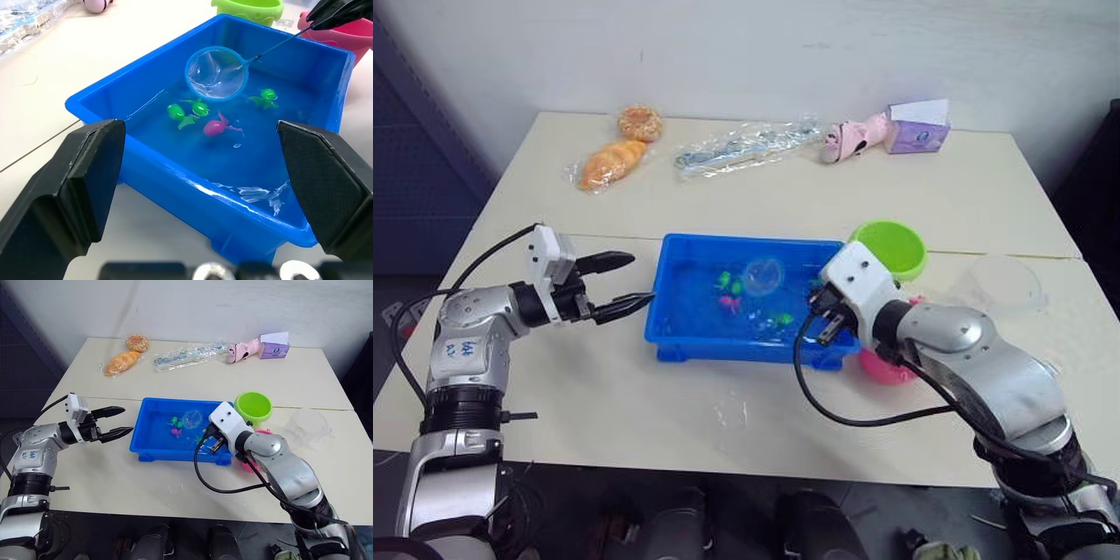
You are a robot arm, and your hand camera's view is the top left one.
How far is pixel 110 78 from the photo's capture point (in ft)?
0.630

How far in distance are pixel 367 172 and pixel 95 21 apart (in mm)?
518

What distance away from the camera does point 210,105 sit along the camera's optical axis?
0.269 meters

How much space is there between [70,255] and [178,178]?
0.071 m

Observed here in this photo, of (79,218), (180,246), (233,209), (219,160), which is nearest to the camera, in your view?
(79,218)

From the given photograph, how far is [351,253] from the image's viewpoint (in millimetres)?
61

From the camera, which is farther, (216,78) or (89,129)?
(216,78)

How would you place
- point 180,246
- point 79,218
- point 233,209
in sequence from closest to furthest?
1. point 79,218
2. point 233,209
3. point 180,246

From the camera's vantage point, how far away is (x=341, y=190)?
0.199 ft

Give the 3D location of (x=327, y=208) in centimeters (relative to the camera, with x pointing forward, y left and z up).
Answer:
(6.6, -4.2, -2.1)

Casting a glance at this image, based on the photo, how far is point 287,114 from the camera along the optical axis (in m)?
0.275

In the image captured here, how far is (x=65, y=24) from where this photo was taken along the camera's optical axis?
43.4 centimetres

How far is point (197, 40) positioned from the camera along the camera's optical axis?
0.276 m

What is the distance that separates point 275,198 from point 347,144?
5.55 inches

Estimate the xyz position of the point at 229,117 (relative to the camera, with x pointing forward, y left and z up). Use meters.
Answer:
(0.259, -0.050, 0.024)

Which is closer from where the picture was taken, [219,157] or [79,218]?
[79,218]

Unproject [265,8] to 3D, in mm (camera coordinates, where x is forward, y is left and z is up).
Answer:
(315, -113, 182)

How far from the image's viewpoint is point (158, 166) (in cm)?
13.2

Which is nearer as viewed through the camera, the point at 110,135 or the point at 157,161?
the point at 110,135

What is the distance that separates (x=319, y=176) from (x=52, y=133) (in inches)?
9.90

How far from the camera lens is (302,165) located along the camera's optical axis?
0.078 m

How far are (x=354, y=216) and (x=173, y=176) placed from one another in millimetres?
88

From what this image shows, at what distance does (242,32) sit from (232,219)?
268 millimetres
